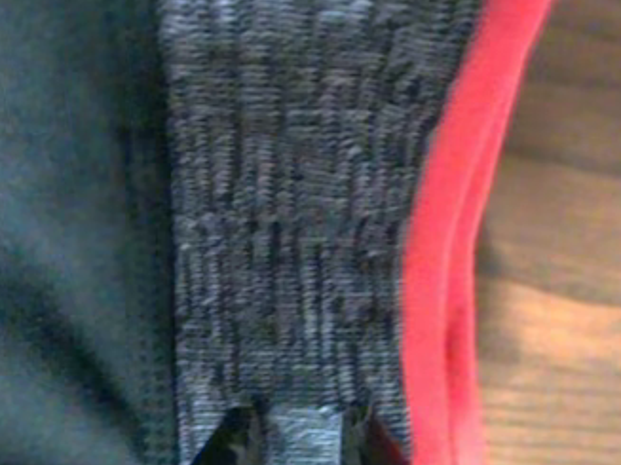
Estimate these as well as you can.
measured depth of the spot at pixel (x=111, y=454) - 137 millimeters
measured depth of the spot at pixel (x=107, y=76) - 118 millimeters
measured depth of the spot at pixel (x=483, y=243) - 137 millimeters
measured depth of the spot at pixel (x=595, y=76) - 129 millimeters
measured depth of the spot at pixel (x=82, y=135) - 121 millimeters
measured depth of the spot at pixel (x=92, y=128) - 121 millimeters
